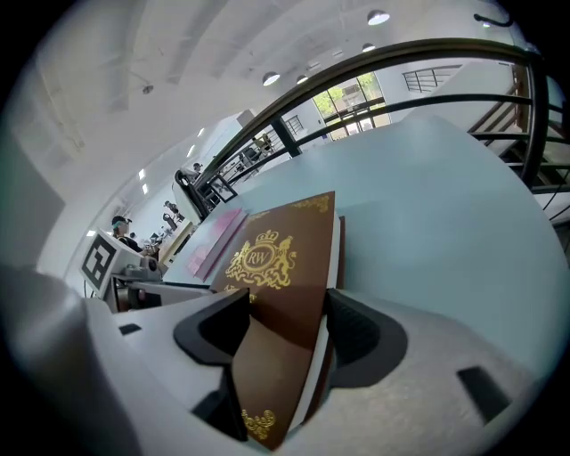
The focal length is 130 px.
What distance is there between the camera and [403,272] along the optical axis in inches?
4.24

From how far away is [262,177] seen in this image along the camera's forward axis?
0.664m

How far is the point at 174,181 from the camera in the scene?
0.885 meters

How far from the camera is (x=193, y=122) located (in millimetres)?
2532

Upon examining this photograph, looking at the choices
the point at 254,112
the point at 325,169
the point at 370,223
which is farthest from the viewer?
the point at 254,112

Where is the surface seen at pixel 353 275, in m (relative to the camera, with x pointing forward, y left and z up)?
(0.137, -0.073, -0.058)

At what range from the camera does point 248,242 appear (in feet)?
0.513

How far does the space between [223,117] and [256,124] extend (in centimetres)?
416.8

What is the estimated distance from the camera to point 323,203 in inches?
5.62

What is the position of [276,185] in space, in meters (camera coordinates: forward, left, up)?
(0.464, 0.041, 0.135)

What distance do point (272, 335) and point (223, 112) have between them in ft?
16.545

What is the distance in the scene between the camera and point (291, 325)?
9.1 centimetres

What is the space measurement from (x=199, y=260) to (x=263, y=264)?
0.300 metres

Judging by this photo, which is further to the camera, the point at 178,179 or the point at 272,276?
the point at 178,179

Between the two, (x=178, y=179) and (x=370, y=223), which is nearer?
(x=370, y=223)

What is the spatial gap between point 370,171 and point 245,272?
0.949ft

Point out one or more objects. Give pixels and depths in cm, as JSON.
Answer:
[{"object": "brown book", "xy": [285, 267], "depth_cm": 11.8}]

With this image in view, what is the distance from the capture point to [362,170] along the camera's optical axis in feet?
0.853
